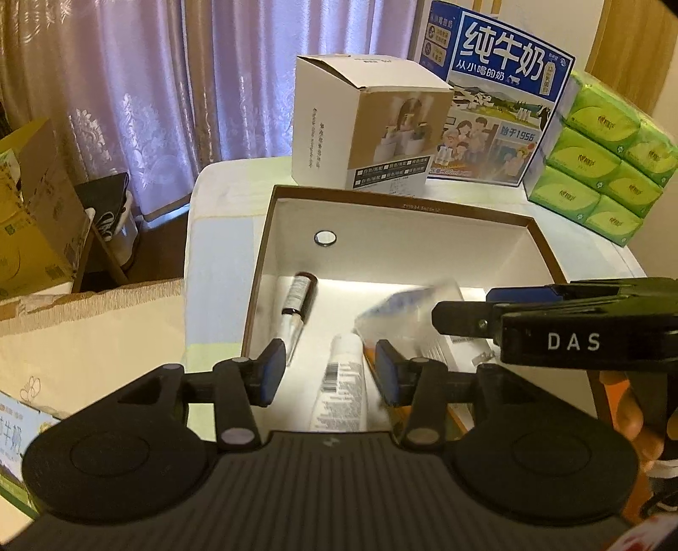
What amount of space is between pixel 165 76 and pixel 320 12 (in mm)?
636

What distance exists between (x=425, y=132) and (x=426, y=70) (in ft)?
0.26

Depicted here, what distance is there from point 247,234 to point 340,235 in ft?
0.45

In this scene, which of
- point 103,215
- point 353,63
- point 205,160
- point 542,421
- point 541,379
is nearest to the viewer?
point 542,421

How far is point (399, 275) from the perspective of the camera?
325 millimetres

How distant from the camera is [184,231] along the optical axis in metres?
1.39

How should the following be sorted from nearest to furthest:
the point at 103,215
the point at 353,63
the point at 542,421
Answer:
the point at 542,421 < the point at 353,63 < the point at 103,215

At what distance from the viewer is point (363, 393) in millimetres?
229

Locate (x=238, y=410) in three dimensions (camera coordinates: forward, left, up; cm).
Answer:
(7.1, 2.3, -3.6)

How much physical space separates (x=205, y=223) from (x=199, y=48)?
88.4 cm

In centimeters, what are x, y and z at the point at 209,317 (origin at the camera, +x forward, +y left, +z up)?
(29.2, 11.9, -4.8)

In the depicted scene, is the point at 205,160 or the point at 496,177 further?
the point at 205,160

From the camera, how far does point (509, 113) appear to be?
1.264ft

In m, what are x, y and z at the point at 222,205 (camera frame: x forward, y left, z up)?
(0.392, 0.143, 0.083)

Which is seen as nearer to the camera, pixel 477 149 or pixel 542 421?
pixel 542 421

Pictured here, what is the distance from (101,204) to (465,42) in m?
1.30

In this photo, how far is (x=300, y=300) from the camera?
29.9 centimetres

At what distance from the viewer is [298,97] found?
333 millimetres

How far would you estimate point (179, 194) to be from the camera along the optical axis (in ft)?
4.51

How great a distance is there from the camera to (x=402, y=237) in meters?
0.28

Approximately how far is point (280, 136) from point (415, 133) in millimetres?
1132

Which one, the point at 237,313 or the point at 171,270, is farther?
the point at 171,270

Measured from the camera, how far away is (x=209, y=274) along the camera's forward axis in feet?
1.06
